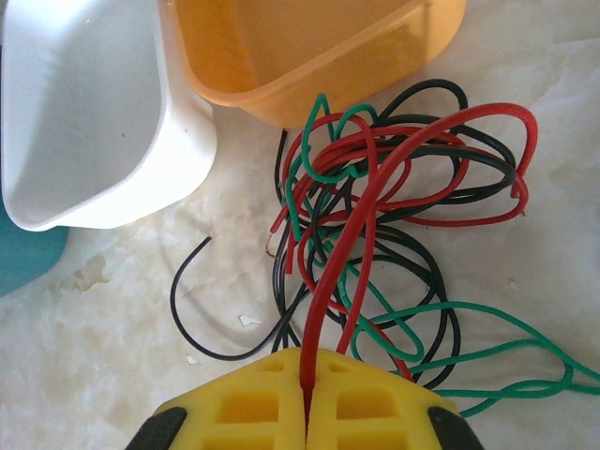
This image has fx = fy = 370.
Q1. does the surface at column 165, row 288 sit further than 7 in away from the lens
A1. Yep.

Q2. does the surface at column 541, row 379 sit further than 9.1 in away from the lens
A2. Nope.

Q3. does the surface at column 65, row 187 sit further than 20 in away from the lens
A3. Nope.

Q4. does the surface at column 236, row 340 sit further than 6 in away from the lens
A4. Yep.

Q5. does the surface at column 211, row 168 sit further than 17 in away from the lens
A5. Nope.

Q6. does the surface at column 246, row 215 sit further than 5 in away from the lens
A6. Yep.

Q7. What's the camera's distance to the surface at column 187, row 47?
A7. ~8.2 in.

